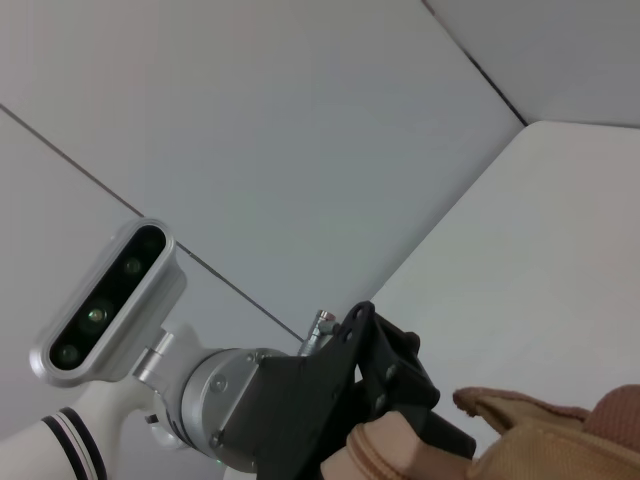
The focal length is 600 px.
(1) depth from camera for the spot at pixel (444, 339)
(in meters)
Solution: 0.610 m
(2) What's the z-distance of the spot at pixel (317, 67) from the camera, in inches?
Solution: 28.2 in
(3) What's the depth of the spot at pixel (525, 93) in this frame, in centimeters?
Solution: 73.5 cm
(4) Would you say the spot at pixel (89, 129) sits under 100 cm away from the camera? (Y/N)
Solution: Y
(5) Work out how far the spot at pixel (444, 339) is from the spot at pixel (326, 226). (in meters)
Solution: 0.230 m
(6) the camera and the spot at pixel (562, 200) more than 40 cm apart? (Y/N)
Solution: Y
